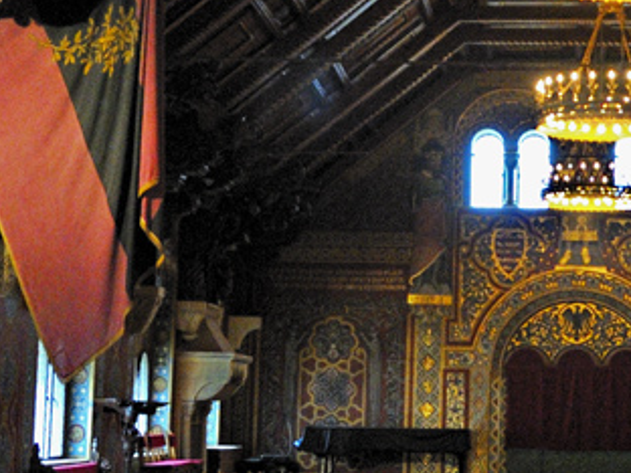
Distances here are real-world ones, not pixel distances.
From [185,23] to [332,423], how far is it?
35.5 feet

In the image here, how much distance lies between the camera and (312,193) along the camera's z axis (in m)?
24.9

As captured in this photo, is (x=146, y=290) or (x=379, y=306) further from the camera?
(x=379, y=306)

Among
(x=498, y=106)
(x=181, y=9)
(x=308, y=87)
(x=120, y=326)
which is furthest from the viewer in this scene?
(x=498, y=106)

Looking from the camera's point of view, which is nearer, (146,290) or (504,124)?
(146,290)

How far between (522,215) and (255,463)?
6529 mm

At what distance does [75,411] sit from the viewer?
17978 millimetres

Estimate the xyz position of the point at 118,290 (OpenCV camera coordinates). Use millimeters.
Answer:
(-1172, 327, 8866)

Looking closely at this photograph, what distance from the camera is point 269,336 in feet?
85.0

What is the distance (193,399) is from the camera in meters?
21.9

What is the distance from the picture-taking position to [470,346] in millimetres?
25476

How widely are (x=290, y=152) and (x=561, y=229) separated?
212 inches

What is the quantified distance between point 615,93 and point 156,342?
8696mm

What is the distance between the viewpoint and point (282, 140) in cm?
2313

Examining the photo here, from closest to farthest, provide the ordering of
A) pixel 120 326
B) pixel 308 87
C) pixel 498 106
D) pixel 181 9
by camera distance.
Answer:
1. pixel 120 326
2. pixel 181 9
3. pixel 308 87
4. pixel 498 106

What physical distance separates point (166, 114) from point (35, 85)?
7.77m

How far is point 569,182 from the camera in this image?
60.0ft

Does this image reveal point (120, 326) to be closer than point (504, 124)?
Yes

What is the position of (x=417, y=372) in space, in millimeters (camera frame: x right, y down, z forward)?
(1819, 2425, 25517)

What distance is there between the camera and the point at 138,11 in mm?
9400

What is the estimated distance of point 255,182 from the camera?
22341mm

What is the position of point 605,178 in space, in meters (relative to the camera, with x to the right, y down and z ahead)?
(3.74, -0.75, 18.35)

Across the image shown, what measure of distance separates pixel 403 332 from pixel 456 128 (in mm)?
3786
